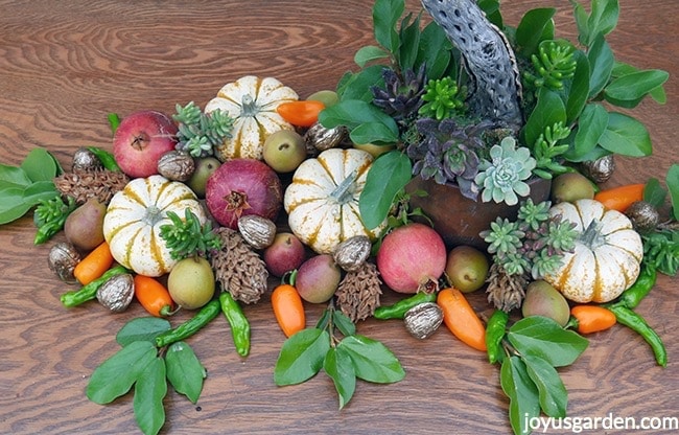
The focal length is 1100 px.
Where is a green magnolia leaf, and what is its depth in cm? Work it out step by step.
Location: (355, 115)
Edge pixels: (320, 113), (393, 118)
Size in pixels = sqrt((393 - 320)**2 + (118 - 113)**2) = 73 px
Real size ~ 6.3 cm
Depth = focal length * real size / size in pixels = 1100 * 6.3 / 73 = 94.9 cm
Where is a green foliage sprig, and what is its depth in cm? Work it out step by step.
Location: (335, 357)
Edge pixels: (280, 351), (400, 364)
Size in pixels = sqrt((400 - 280)**2 + (364 - 351)**2) = 121 px
Real size ~ 10.3 cm
Depth = focal length * real size / size in pixels = 1100 * 10.3 / 121 = 93.6 cm
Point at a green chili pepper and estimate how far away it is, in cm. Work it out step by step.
Location: (90, 288)
Edge pixels: (63, 304), (125, 268)
Size in pixels = sqrt((125 - 63)**2 + (304 - 268)**2) = 72 px
Real size ~ 6.5 cm
Depth = focal length * real size / size in pixels = 1100 * 6.5 / 72 = 99.3 cm
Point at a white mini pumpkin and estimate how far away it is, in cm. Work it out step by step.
Location: (598, 253)
Edge pixels: (595, 301), (599, 202)
Size in pixels = sqrt((599 - 595)**2 + (301 - 202)**2) = 99 px
Real size ~ 8.6 cm
Depth = focal length * real size / size in pixels = 1100 * 8.6 / 99 = 95.6 cm
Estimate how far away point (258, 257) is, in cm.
98.2
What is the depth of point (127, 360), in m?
0.94
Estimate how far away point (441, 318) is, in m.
0.96
